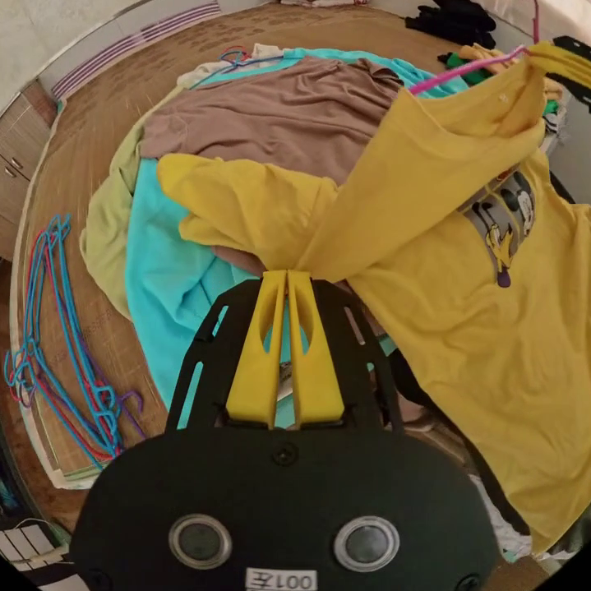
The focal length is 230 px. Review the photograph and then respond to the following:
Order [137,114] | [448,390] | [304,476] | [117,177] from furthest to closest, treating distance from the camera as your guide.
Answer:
[137,114], [117,177], [448,390], [304,476]

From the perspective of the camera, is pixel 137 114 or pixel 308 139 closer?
pixel 308 139

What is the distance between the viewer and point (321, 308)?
0.322 feet

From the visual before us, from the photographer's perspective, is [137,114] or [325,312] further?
[137,114]

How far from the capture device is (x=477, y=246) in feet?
0.61

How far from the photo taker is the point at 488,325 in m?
0.18

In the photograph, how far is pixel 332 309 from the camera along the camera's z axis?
98 mm

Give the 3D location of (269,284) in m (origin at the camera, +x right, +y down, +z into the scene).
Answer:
(-0.013, -0.005, 0.110)

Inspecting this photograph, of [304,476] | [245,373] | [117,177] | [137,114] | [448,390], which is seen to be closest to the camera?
[304,476]

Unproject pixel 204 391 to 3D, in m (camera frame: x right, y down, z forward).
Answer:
(-0.029, 0.031, 0.067)

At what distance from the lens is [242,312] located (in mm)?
94

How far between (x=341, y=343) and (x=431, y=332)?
14.4cm

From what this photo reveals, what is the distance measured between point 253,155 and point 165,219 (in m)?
0.13

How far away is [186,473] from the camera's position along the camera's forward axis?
0.04 metres

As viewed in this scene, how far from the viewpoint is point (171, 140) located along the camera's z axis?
268mm

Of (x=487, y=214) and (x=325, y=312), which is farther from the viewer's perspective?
(x=487, y=214)

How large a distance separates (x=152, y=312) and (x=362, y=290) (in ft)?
0.64

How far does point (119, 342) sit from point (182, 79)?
1.863 ft

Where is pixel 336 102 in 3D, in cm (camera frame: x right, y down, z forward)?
(6.4, -28.6, 26.7)

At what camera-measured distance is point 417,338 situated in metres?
0.18

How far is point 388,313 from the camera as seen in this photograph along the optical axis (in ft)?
0.60

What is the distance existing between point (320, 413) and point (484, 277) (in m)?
0.22

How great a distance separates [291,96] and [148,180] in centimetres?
26.2
